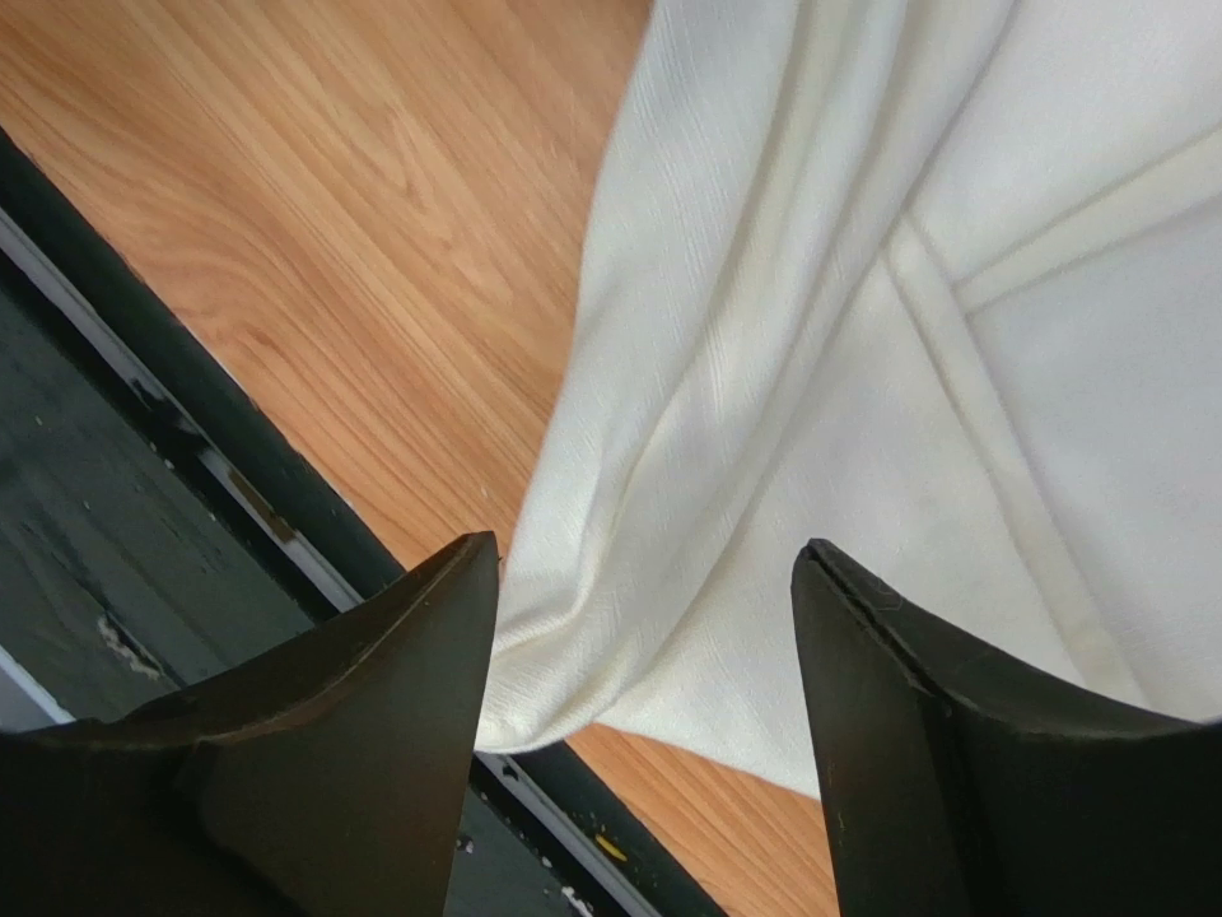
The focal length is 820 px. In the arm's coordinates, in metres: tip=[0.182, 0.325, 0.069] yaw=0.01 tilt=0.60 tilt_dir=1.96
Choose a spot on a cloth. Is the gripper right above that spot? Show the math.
Cloth: pixel (1025, 322)
Going straight down, the gripper lands at: (699, 454)
Error right in the image ~ 0.069 m
Error up in the image ~ 0.034 m
Image right, in the arm's axes = (cos(yaw), sin(yaw)) = (cos(0.01), sin(0.01)) = (1.000, 0.010)
Image up, in the arm's axes = (-sin(yaw), cos(yaw)) = (-0.010, 1.000)
Move = error right * image right + error up * image up = 0.069 * (1.000, 0.010) + 0.034 * (-0.010, 1.000) = (0.069, 0.035) m
New position = tip + move = (0.182, 0.325) + (0.069, 0.035) = (0.251, 0.360) m
Length of the move = sqrt(0.069**2 + 0.035**2) = 0.077 m
Lined up (within 0.02 m)? 0.077 >= 0.02, so no
